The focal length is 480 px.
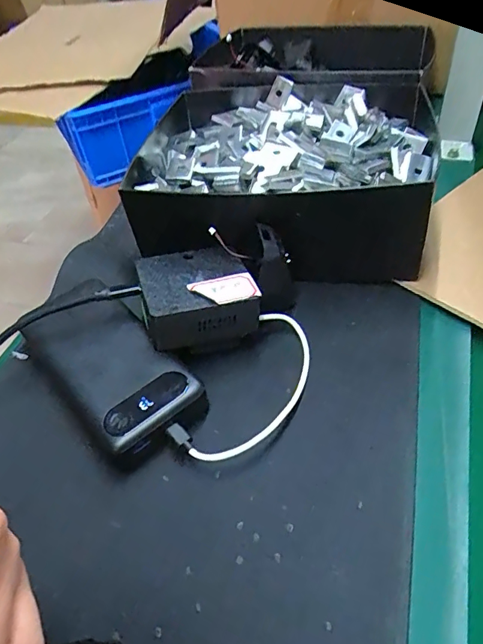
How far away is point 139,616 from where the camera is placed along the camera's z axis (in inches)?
9.56

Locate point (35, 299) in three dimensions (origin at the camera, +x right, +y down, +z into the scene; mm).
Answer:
(-760, -83, 1755)

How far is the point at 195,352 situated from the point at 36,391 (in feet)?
0.404

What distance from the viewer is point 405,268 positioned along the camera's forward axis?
1.214 feet

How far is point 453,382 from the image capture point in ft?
1.070

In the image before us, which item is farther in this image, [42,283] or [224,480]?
[42,283]

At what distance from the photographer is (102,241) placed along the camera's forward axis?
0.468 m

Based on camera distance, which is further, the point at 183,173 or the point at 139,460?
the point at 183,173

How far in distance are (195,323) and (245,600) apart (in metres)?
0.168

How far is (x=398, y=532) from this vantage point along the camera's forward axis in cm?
25.6

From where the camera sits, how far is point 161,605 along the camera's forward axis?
0.805ft

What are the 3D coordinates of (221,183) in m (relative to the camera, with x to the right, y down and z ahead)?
(-0.015, -0.101, 0.347)

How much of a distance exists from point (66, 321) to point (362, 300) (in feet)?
0.753

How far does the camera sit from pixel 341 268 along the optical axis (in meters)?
0.385

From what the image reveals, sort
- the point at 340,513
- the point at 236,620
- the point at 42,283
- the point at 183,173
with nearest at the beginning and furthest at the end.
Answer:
the point at 236,620
the point at 340,513
the point at 183,173
the point at 42,283

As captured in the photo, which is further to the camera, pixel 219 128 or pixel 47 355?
pixel 219 128

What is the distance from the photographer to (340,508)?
0.269 m

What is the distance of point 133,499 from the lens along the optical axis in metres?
0.285

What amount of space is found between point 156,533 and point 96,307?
0.172 m

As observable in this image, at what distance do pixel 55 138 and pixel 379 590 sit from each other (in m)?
2.565

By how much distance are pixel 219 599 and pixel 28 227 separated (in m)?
1.892

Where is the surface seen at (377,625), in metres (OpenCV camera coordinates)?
(0.065, 0.145, 0.228)

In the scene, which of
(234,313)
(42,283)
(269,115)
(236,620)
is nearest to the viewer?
(236,620)
